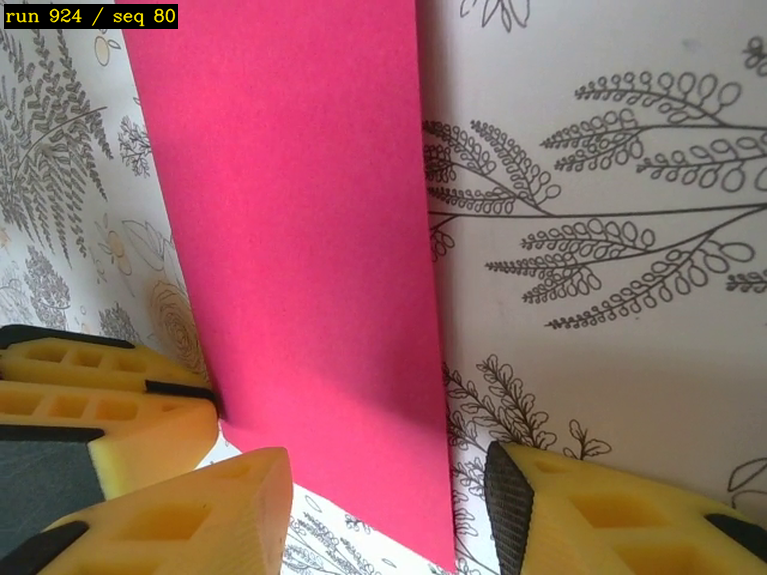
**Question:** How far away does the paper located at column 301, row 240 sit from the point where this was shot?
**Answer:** 10.5 cm

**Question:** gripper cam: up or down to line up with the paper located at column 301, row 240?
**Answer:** up

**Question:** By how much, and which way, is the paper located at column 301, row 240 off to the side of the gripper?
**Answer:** left 2.0 cm

